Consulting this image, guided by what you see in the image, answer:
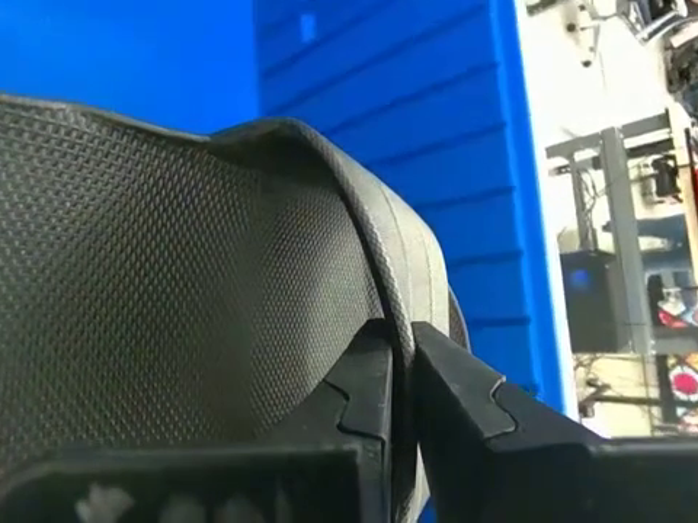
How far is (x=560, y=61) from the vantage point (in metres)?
3.424

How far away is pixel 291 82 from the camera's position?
335 mm

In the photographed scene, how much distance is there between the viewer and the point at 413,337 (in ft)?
0.306

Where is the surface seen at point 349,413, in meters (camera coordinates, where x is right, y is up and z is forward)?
(0.000, -0.021, 0.065)

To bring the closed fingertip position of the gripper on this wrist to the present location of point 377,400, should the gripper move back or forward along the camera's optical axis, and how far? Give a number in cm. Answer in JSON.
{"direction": "back", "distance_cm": 4.0}

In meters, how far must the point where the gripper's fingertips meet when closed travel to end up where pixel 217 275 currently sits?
0.052

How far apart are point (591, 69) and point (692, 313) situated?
2.550 meters

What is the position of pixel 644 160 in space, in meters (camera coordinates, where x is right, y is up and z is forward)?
(1.682, 0.574, 2.613)

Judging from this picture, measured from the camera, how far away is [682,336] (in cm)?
234.5

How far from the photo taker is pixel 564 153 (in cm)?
273.4

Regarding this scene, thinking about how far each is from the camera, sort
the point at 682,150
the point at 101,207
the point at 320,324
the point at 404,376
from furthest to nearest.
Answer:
the point at 682,150
the point at 320,324
the point at 101,207
the point at 404,376

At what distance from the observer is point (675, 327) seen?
2369mm

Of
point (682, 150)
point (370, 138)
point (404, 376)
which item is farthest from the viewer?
point (682, 150)

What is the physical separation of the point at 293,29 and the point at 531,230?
0.227m

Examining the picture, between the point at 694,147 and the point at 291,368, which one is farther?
the point at 694,147

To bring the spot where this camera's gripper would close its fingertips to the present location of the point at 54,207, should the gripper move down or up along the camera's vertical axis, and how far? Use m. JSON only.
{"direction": "up", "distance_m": 0.030}

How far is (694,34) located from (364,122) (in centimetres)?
488.5

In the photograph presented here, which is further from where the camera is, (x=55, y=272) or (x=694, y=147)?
(x=694, y=147)

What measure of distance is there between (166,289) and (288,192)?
41 millimetres

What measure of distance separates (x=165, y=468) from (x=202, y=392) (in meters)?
0.087

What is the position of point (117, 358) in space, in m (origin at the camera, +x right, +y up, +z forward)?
(-0.052, -0.022, 0.108)

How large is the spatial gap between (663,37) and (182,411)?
499.3 centimetres

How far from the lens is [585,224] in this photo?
8.789 ft

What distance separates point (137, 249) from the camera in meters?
0.115

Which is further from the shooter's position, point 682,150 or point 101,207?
point 682,150

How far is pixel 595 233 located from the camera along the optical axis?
2647 mm

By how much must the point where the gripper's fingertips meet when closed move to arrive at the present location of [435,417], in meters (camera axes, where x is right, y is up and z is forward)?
(0.000, -0.009, -0.030)
